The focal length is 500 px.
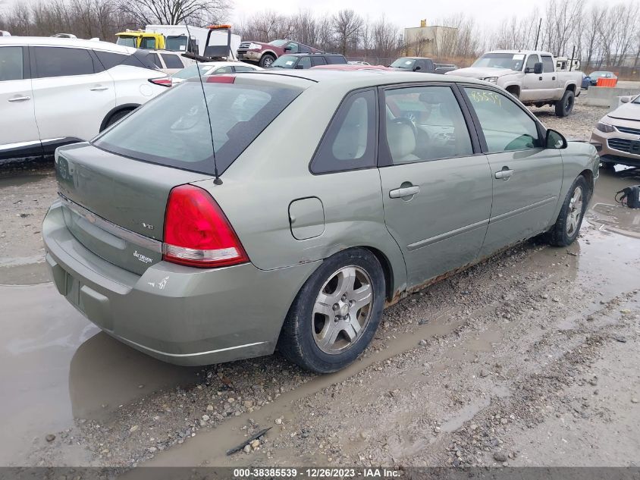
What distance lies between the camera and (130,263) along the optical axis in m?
2.44

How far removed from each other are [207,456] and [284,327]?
701mm

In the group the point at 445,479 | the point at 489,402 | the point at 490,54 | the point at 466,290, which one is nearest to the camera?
the point at 445,479

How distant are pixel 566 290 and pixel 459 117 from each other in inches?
68.0

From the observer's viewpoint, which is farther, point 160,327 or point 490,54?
point 490,54

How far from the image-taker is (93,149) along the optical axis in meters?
2.89

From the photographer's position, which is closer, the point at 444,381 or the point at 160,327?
the point at 160,327

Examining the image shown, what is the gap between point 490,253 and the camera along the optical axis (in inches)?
155

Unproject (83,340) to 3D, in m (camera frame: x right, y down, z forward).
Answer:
(-1.49, 0.63, 3.17)

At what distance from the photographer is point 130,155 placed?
2.69m

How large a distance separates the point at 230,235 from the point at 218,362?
25.9 inches

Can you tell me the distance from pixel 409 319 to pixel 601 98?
2180 centimetres

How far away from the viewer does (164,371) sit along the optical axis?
2.92m

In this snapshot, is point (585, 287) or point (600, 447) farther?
point (585, 287)

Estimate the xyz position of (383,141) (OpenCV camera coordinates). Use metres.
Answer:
(0.37, -0.58, 2.95)

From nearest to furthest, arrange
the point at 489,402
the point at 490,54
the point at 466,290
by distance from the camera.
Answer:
the point at 489,402 → the point at 466,290 → the point at 490,54

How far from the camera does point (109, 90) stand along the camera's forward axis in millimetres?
7268

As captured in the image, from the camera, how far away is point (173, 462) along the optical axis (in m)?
2.28

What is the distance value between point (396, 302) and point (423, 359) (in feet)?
1.60

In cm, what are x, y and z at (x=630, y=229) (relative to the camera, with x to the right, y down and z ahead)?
(353, -12, 573)

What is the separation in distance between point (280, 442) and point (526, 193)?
2.76 meters

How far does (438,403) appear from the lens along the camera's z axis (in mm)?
2707

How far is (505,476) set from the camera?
88.5 inches
